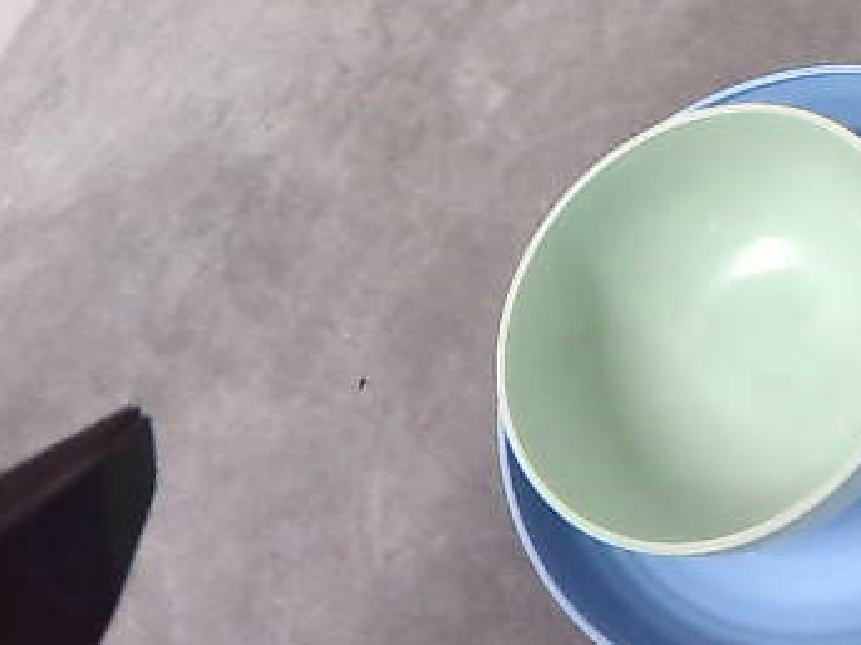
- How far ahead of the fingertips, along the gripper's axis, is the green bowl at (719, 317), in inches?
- About 9.1 in
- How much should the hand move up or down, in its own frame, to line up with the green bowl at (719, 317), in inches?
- 4.4 in down
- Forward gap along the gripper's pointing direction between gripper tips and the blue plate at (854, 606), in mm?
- About 145 mm
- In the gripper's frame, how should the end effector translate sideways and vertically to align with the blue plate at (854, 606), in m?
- 0.078 m to the right and 0.154 m down
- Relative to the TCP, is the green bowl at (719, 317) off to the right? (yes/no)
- Yes
